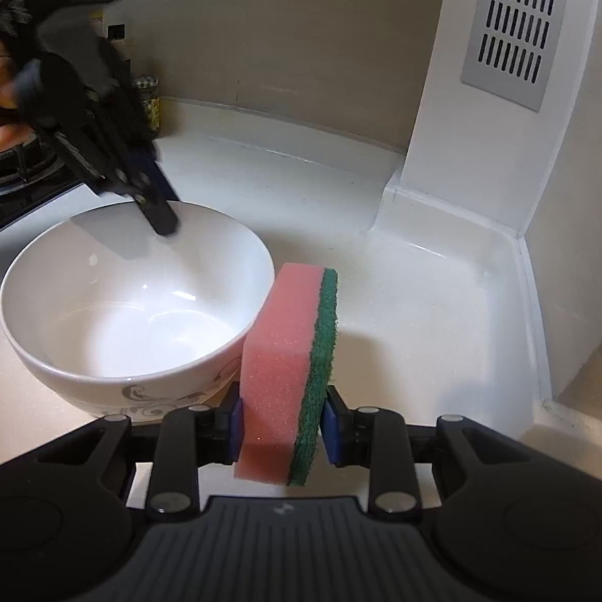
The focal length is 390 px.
what depth is the sponge near [291, 368] at

It's about 11.7 cm away.

need width of the sponge near [291, 368]

About 2.8 cm.

